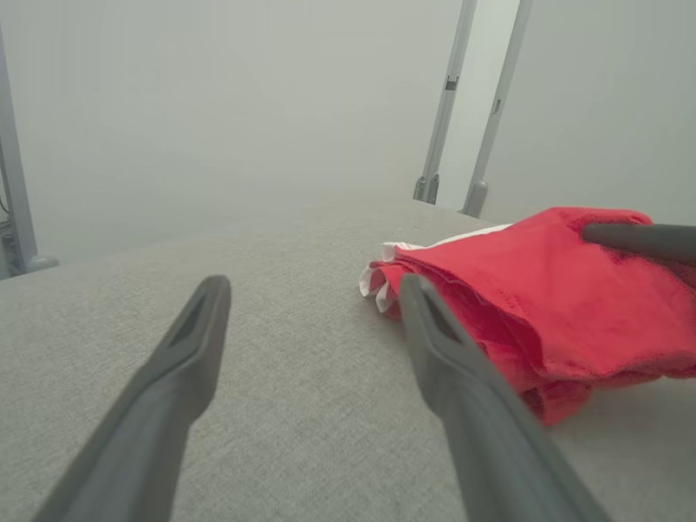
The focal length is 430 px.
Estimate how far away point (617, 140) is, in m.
0.877
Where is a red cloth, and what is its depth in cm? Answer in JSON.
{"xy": [585, 317], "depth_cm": 20.9}
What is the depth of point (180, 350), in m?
0.074
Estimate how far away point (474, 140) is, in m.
1.115
